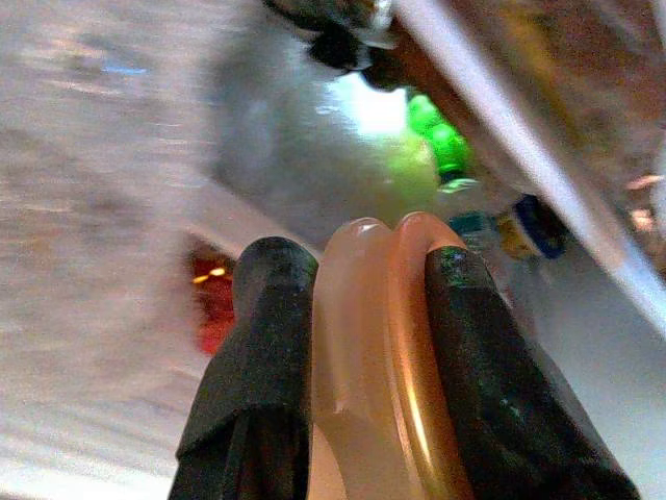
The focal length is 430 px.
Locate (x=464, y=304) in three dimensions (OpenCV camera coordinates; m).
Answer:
(0.021, 0.010, 0.070)

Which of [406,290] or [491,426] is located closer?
[491,426]

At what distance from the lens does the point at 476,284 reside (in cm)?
7.6

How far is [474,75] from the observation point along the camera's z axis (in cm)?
13.0

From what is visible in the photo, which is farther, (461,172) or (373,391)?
(461,172)

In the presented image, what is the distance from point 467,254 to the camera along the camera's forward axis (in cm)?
8.8

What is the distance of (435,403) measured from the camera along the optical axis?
64mm

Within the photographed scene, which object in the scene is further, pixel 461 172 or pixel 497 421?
pixel 461 172

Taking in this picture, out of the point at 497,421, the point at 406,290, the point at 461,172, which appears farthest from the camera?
the point at 461,172

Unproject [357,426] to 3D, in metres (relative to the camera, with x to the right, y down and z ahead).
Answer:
(0.003, 0.029, 0.066)

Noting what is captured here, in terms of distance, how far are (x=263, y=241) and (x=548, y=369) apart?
0.210ft

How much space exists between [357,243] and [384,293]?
1.9cm

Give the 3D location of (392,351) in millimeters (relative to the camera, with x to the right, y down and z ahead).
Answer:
(9, 17, 69)

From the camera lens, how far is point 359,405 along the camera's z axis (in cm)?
6.6

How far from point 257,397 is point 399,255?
0.042m

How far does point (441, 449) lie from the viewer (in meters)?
0.061

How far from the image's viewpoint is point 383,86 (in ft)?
1.609

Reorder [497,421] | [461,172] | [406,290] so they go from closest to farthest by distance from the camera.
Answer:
[497,421] < [406,290] < [461,172]

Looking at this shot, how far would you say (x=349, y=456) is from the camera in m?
0.068

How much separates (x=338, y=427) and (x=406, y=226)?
4.6 cm

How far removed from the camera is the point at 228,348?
0.065 metres

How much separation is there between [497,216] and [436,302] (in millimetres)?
456

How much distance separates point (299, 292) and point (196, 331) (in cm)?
32.3
